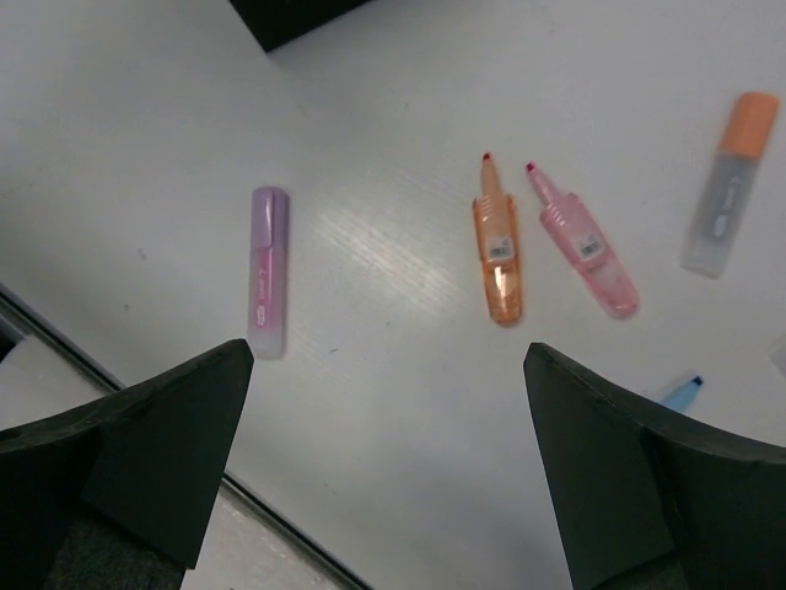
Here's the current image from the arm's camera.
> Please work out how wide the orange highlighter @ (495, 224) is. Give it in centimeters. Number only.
2.5
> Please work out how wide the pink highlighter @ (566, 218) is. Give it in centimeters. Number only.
2.6
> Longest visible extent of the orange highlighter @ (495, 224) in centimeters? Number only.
11.6
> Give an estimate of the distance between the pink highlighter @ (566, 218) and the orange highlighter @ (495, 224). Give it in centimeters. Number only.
4.5
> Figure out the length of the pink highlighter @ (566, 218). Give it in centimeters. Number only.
11.6
